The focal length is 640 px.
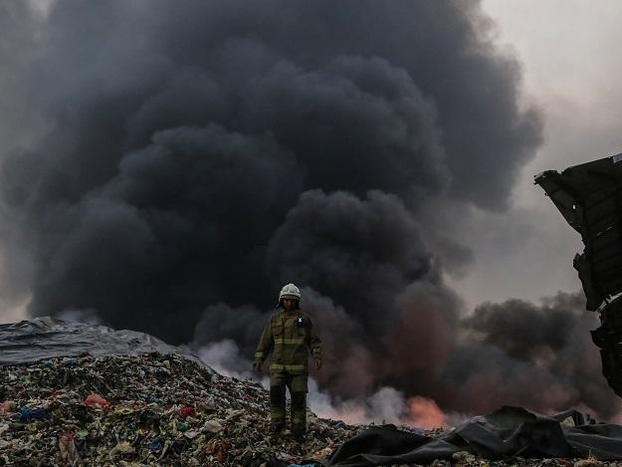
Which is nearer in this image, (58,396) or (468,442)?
(468,442)

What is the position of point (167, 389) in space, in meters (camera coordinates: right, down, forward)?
(-3.05, 3.32, 13.40)

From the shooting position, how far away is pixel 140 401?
11.7 metres

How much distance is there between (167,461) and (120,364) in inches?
281

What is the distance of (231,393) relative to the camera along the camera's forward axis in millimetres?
14786

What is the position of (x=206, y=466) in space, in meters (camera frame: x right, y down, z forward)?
(-1.21, 2.70, 7.33)

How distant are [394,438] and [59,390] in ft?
25.5

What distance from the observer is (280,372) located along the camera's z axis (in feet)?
28.3

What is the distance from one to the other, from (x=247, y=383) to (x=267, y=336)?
7.82 m

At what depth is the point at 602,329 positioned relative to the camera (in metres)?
13.8

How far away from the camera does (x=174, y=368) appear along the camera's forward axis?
15.4 meters

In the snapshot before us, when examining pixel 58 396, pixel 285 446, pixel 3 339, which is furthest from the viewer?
pixel 3 339

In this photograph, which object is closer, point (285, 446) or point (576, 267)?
point (285, 446)

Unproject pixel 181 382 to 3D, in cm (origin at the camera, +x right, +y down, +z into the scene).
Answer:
(-297, 342, 1444)

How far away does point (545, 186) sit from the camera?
30.6 feet

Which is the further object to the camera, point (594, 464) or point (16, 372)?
point (16, 372)

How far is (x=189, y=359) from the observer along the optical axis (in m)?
16.6

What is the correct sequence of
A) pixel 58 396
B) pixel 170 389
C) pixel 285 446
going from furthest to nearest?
pixel 170 389
pixel 58 396
pixel 285 446

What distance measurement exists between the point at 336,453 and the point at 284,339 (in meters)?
2.20

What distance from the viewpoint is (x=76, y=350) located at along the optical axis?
16.6 meters

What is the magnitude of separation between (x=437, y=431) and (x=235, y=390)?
5.56 meters

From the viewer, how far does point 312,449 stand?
26.7ft

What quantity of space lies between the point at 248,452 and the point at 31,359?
10.1 meters
